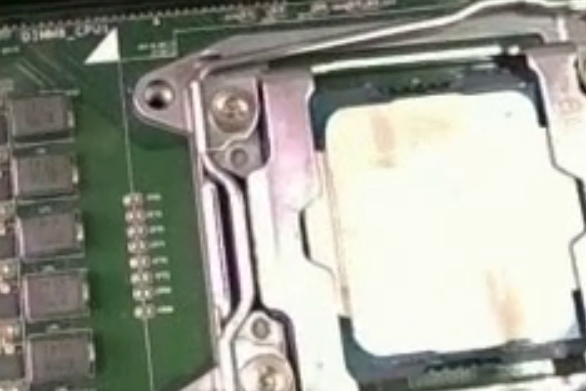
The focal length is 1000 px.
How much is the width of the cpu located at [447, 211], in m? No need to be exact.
0.05 m
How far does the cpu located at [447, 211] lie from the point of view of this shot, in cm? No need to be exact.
17 cm
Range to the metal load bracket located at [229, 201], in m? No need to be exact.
0.18 m
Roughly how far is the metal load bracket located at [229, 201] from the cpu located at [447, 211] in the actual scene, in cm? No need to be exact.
4 cm
